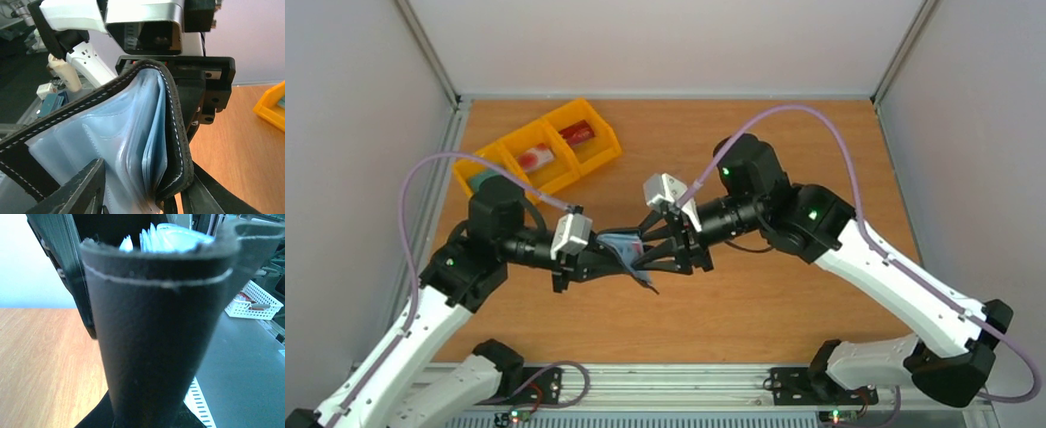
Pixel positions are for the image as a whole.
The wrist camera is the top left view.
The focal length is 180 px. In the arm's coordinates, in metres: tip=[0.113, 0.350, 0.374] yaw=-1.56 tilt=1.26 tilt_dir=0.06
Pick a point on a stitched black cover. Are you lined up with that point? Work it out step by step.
Stitched black cover: at (176, 134)
Going straight down, the gripper lands at: (142, 167)
Offset right in the picture ≈ 0.019 m
Offset up in the picture ≈ -0.001 m
Picture right, in the arm's axes = (cos(yaw), sin(yaw)) = (cos(-1.56), sin(-1.56)) = (0.011, -1.000)
Picture up, in the arm's axes = (-sin(yaw), cos(yaw)) = (1.000, 0.011)
Move = offset right × picture right + offset up × picture up = 0.019 × (0.011, -1.000) + (-0.001) × (1.000, 0.011) = (-0.001, -0.019) m
Target = tip + move = (0.113, 0.350) + (-0.001, -0.019) = (0.112, 0.331) m
Length of the move = √((-0.001)² + (-0.019)²) = 0.019 m
Lined up (within 0.02 m)? 0.019 < 0.02, so yes
